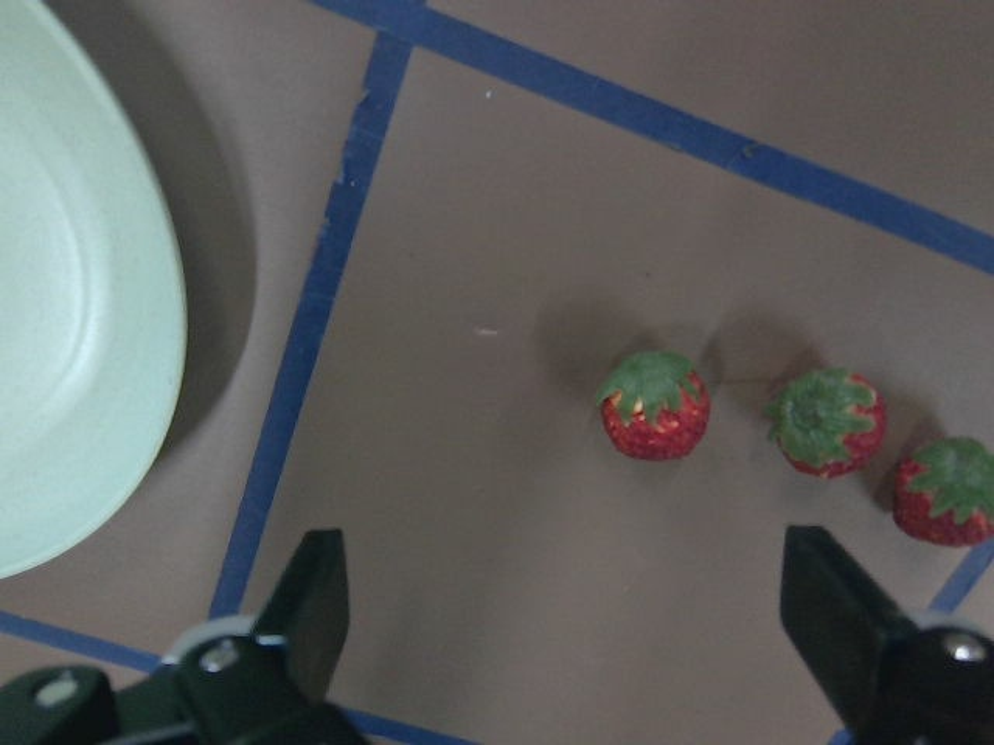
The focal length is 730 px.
Q: State whether the mint-green plate at pixel <90, 275> appears left or right of the gripper. Tell me briefly.
A: Left.
Q: How far should I advance the hand so its fingertips are level with the mint-green plate at pixel <90, 275>? Tell me briefly.
A: 5.1 centimetres ahead.
Q: How far ahead along the tool axis is the strawberry at pixel <654, 399> from the TCP? Tell me briefly.
A: About 4.7 centimetres.
Q: The strawberry at pixel <654, 399> - right of the hand or not? Return a boolean.
A: true
Q: How much should the hand move up or down, in its own frame, to line up with the strawberry at pixel <654, 399>? Tell me briefly.
A: A correction of 2.1 centimetres up.
Q: How far above or below the gripper's pointing line is the mint-green plate at pixel <90, 275> in the wrist camera image? Answer in a sentence.
A: You need 5.5 centimetres up.
